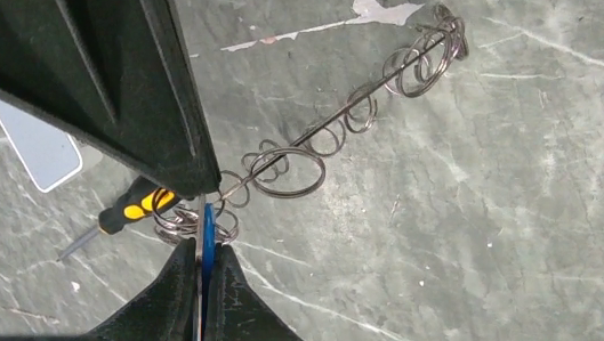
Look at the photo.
Question: Find the depth of the surface at 291,141.
Answer: 29.7 centimeters

Question: Estimate how far from the lens the surface at 396,157 is.
Answer: 27.4 centimeters

Question: Does the surface at 67,148 or the surface at 467,315 sit farther from the camera?
Answer: The surface at 67,148

